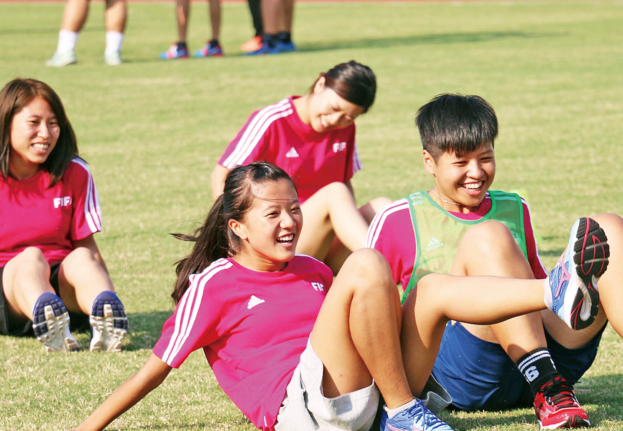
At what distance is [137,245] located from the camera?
12.2 metres

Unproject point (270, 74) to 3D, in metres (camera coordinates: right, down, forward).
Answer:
(-0.44, -1.51, 23.44)

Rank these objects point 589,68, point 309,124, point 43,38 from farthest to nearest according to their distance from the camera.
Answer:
point 43,38 > point 589,68 > point 309,124

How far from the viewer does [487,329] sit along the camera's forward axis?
22.0 feet

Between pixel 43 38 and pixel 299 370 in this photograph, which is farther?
pixel 43 38

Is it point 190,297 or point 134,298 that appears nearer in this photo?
point 190,297

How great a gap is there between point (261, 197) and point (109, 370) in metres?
1.83

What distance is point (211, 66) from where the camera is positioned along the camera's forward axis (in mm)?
24996

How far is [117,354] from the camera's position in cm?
877

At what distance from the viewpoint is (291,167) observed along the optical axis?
10.1 meters

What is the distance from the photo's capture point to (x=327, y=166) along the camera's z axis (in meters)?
10.3

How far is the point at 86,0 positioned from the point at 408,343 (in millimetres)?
17372

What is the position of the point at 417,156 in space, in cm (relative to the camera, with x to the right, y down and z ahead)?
(82, -45, 1681)

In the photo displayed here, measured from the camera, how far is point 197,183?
15.3 meters

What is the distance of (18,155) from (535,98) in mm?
11992

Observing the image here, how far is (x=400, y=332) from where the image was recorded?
6407 mm

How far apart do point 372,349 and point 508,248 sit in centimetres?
56

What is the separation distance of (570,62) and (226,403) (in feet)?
57.8

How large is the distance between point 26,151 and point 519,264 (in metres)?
3.37

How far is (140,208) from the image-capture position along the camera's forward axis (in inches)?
549

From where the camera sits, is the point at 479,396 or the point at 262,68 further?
the point at 262,68

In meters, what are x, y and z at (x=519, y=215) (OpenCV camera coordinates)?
(0.69, 0.00, 7.23)

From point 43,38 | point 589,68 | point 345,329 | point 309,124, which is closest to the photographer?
point 345,329
